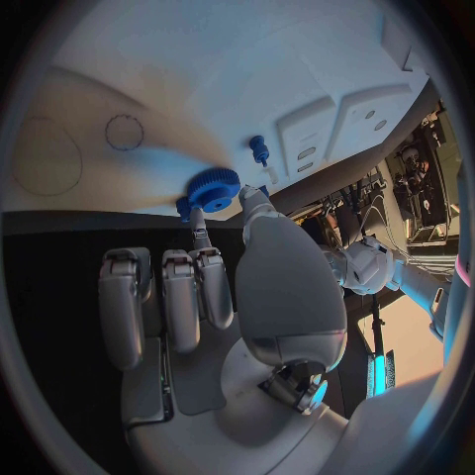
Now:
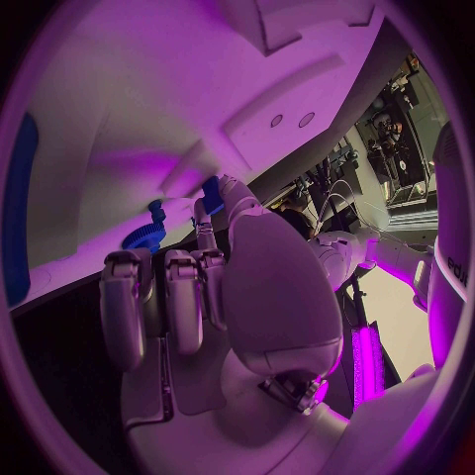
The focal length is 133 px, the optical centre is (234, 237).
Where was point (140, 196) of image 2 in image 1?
[259, 116]
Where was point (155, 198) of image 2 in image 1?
[263, 133]
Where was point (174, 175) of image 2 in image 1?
[298, 116]
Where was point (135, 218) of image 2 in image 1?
[231, 146]
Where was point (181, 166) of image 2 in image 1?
[307, 111]
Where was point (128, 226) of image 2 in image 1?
[217, 153]
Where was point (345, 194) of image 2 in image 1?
[371, 222]
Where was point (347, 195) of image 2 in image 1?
[372, 224]
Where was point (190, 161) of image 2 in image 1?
[317, 111]
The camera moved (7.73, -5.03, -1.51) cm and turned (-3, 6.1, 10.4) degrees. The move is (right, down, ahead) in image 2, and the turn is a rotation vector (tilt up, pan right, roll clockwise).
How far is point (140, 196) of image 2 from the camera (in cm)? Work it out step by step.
Same point in image 1: (259, 116)
Lens distortion: too large to triangulate
Depth ≈ 9.6 cm
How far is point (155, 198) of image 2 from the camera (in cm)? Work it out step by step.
Same point in image 1: (263, 133)
Lens distortion: too large to triangulate
Depth ≈ 11.5 cm
